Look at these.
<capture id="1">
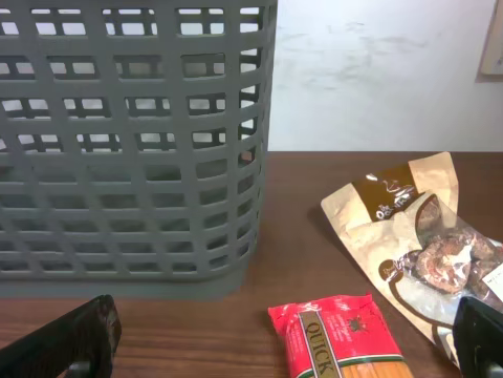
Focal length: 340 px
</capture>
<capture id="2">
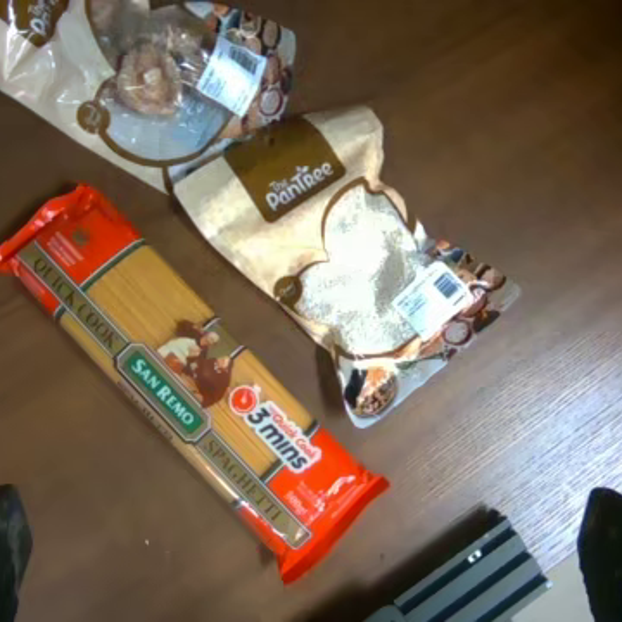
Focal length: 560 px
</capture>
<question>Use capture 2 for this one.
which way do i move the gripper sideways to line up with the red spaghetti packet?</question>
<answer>left</answer>
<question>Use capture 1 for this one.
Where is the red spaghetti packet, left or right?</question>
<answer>right</answer>
